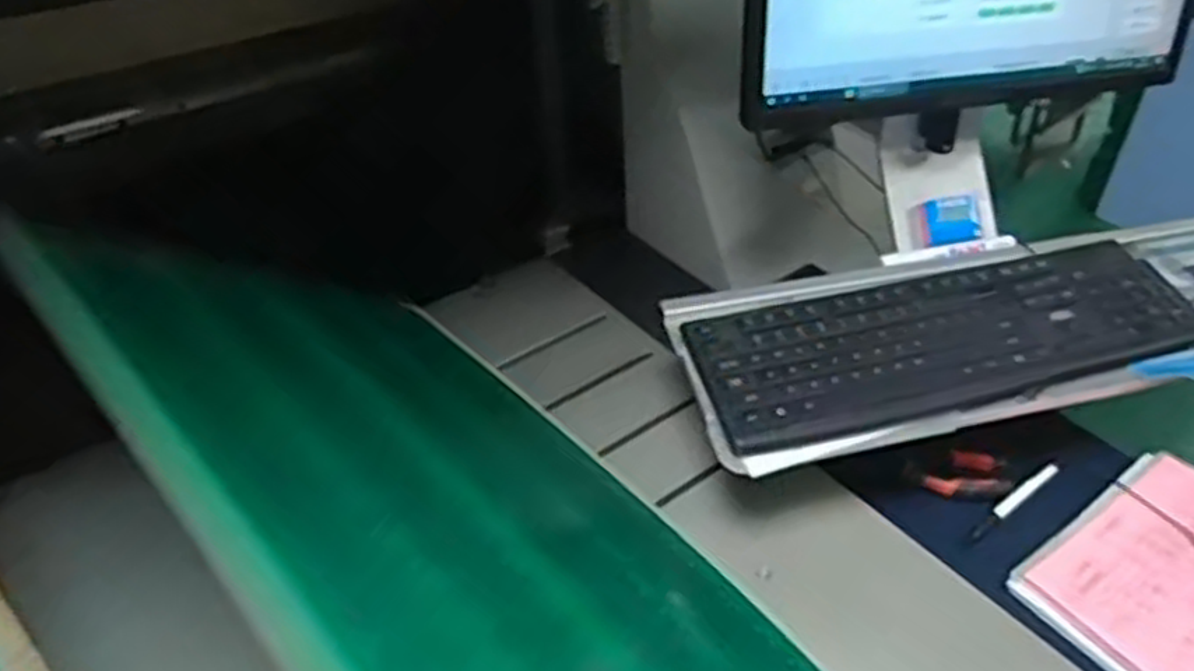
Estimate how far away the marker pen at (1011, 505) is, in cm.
82.4
